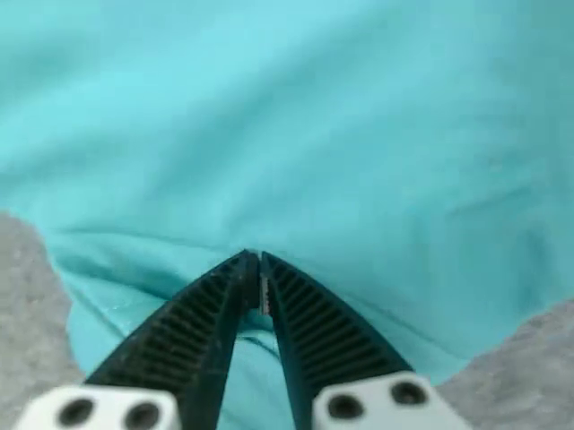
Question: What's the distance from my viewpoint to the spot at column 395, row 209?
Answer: Around 12.6 cm.

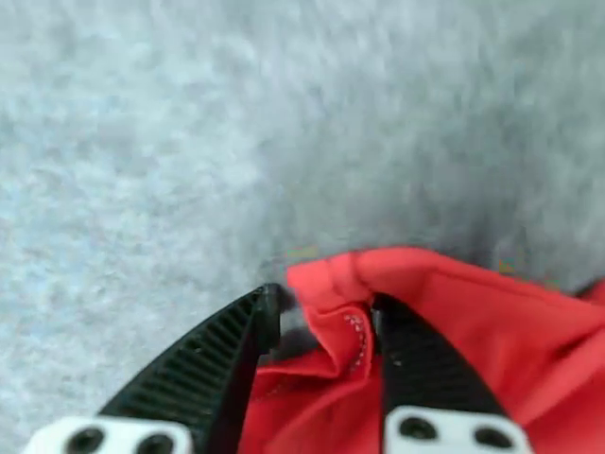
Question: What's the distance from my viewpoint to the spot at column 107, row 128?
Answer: Around 11.0 cm.

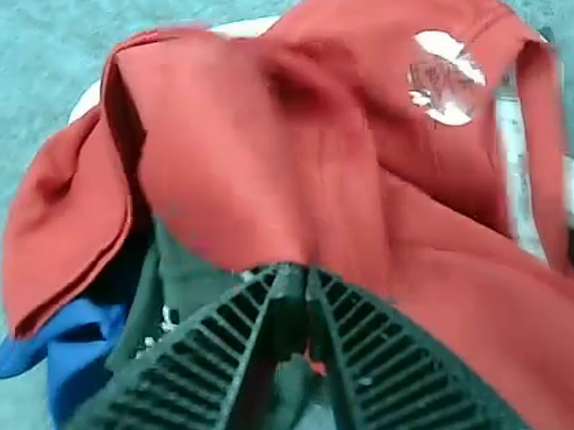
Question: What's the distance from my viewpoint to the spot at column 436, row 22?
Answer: Around 23.7 cm.

